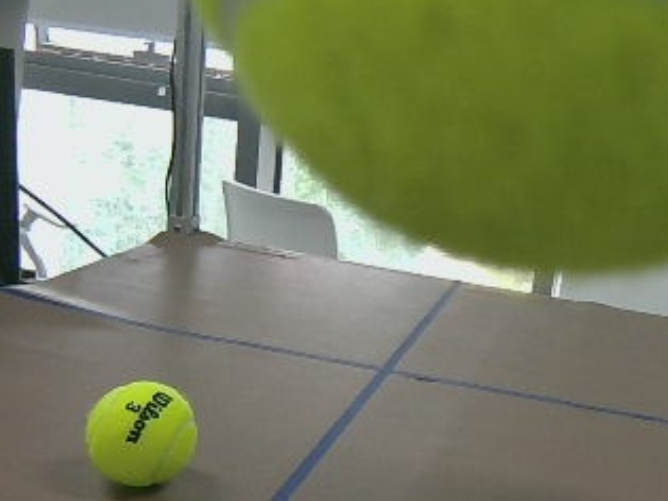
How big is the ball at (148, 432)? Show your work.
Real size ≈ 6.7 cm
Edges: (88, 444), (196, 423)
Apparent size = √((196 - 88)² + (444 - 423)²) = 110 px
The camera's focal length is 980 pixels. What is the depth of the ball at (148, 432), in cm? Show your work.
Distance = focal length · real size / apparent size = 980 · 6.7 / 110 = 59.7 cm
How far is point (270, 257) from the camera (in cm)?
127.5
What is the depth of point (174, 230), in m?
1.33
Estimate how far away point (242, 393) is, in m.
0.83
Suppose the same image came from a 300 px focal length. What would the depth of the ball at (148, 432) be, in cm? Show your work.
Distance = focal length · real size / apparent size = 300 · 6.7 / 110 = 18.3 cm
